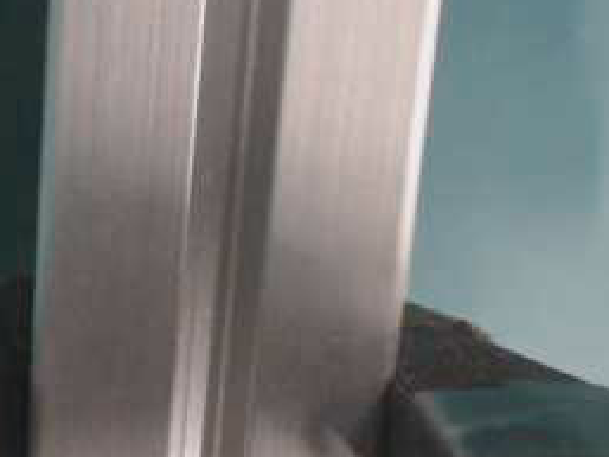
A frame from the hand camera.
Query: How much further from the lens than point (159, 39) is point (24, 107)?
Result: Approx. 1.6in
Query: I need the actual distance from the rail located at (233, 157) to point (581, 256), not the on-screen one.
Result: Approx. 2.2in
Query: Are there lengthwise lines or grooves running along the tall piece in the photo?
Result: Yes, lines and grooves run along its length.
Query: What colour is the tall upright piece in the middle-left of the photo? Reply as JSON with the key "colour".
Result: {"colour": "silver"}
Query: How far does point (517, 121) lie from the point of view of this shot?
Result: Approx. 6.3in
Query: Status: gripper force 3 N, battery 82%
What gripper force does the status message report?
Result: The reported gripper force is 3 N.
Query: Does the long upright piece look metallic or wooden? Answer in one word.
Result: Metallic
